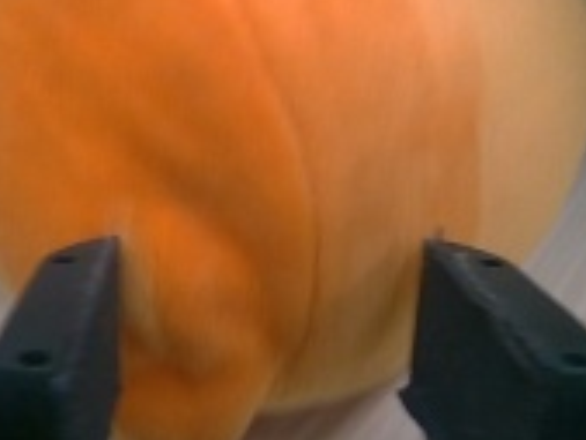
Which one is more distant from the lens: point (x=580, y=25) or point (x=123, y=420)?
Point (x=580, y=25).
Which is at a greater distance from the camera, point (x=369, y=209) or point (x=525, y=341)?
Point (x=369, y=209).
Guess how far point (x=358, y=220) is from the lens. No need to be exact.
116 mm.
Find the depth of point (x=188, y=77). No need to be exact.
111 mm.
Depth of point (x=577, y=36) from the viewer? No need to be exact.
154 mm.
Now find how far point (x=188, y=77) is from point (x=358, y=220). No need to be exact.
33 mm.
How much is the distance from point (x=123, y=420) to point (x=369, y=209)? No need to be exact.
48 mm.
